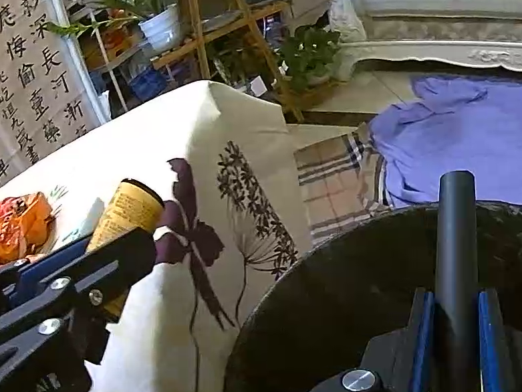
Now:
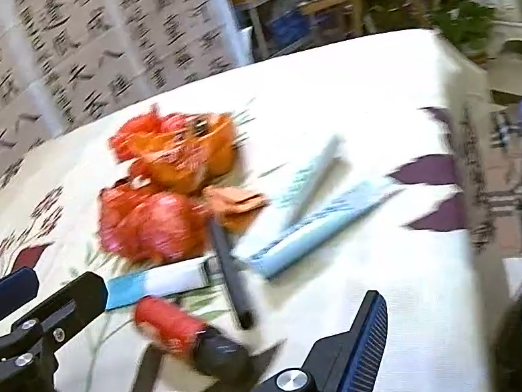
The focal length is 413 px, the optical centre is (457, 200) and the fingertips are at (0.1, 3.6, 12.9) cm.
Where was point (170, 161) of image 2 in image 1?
[1, 240]
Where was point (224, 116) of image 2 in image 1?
[38, 194]
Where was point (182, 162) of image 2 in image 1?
[9, 239]
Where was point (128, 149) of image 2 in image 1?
out of view
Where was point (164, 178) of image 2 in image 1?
out of view
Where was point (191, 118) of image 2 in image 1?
[16, 200]
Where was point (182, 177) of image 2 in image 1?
[9, 252]
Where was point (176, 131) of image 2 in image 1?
[7, 213]
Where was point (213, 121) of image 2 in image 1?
[30, 200]
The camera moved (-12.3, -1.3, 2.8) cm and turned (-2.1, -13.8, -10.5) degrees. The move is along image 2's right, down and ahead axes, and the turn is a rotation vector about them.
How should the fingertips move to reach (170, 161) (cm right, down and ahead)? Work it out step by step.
Match in image 1: (1, 240)
Lens distortion: too large to triangulate
Depth ≈ 21.8 cm
Right of the camera ≈ -18.5 cm
Down from the camera ≈ -2.5 cm
From the fingertips = (right, down, depth) − fingertips = (-18.5, -2.5, 21.8) − (0.1, 3.6, 12.9) = (-18.6, -6.1, 8.9) cm
Is that point where the fingertips would close? no
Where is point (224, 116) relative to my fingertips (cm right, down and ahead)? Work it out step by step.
Match in image 1: (38, 194)
Lens distortion: too large to triangulate
Depth ≈ 26.1 cm
Right of the camera ≈ -16.9 cm
Down from the camera ≈ -6.1 cm
From the fingertips = (right, down, depth) − fingertips = (-16.9, -6.1, 26.1) − (0.1, 3.6, 12.9) = (-17.0, -9.7, 13.2) cm
Is that point where the fingertips would close? no
